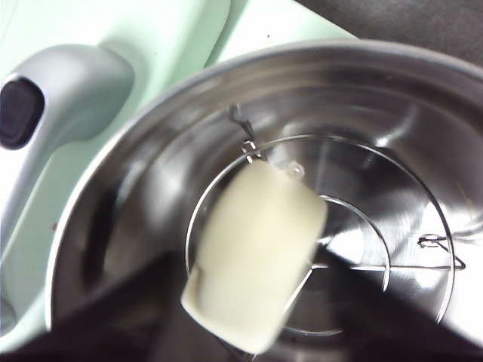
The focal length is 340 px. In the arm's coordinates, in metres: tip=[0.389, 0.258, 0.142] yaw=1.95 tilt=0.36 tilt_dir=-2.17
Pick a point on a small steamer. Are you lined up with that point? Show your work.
Small steamer: pixel (329, 137)
Going straight down, the gripper lands at: (250, 261)
Gap right in the picture ≈ 0.027 m
Gap up in the picture ≈ 0.045 m
Picture right, in the arm's axes = (cos(yaw), sin(yaw)) = (cos(1.95), sin(1.95)) = (-0.370, 0.929)
Picture up, in the arm's axes = (-sin(yaw), cos(yaw)) = (-0.929, -0.370)
Move = gap right * picture right + gap up * picture up = 0.027 * (-0.370, 0.929) + 0.045 * (-0.929, -0.370) = (-0.052, 0.008) m
Target = tip + move = (0.389, 0.258) + (-0.052, 0.008) = (0.337, 0.266) m
Length of the move = sqrt((-0.052)^2 + 0.008^2) = 0.053 m
Lined up (within 0.02 m)? 0.053 >= 0.02, so no
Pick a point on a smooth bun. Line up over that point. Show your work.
Smooth bun: pixel (253, 257)
Going straight down, the gripper lands at: (250, 261)
Gap right in the picture ≈ 0.004 m
Gap up in the picture ≈ 0.007 m
Picture right, in the arm's axes = (cos(yaw), sin(yaw)) = (cos(1.95), sin(1.95)) = (-0.370, 0.929)
Picture up, in the arm's axes = (-sin(yaw), cos(yaw)) = (-0.929, -0.370)
Move = gap right * picture right + gap up * picture up = 0.004 * (-0.370, 0.929) + 0.007 * (-0.929, -0.370) = (-0.008, 0.001) m
Target = tip + move = (0.389, 0.258) + (-0.008, 0.001) = (0.381, 0.259) m
Length of the move = sqrt((-0.008)^2 + 0.001^2) = 0.008 m
Lined up already (within 0.02 m)? 0.008 < 0.02, so yes
